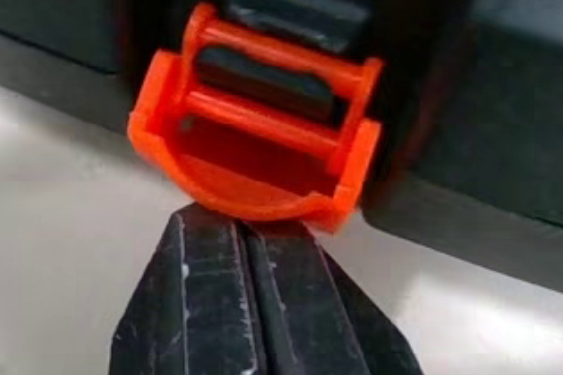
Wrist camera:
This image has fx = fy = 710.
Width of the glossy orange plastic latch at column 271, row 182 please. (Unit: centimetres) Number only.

2.6

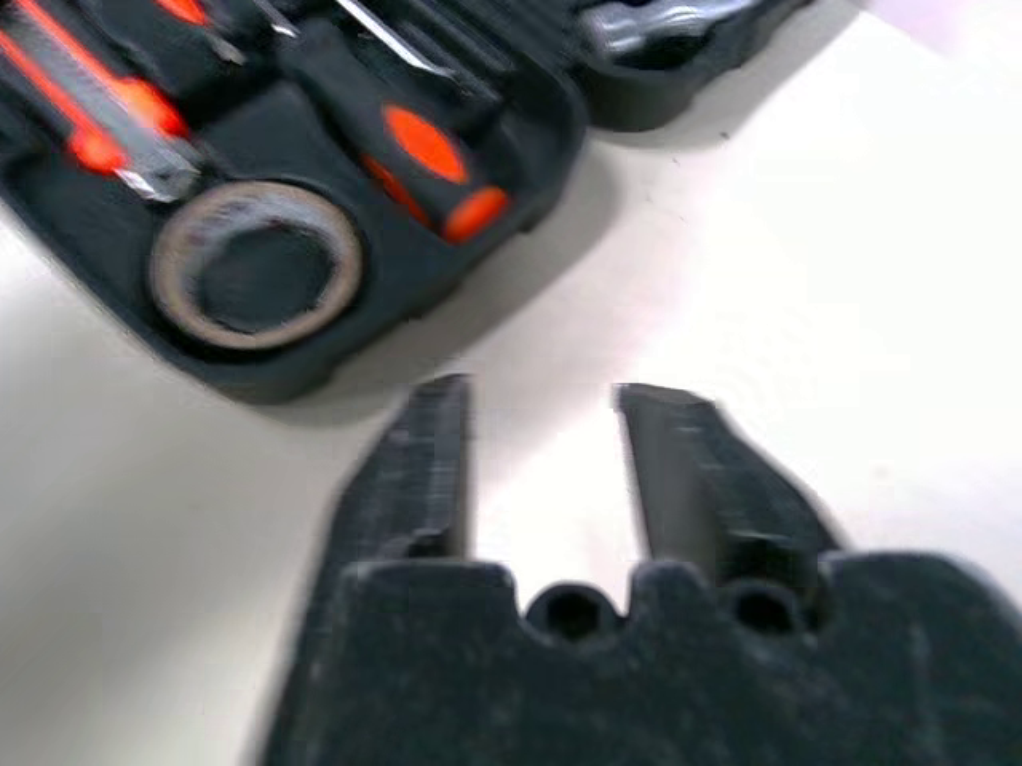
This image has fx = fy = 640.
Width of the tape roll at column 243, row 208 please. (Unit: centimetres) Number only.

5.8

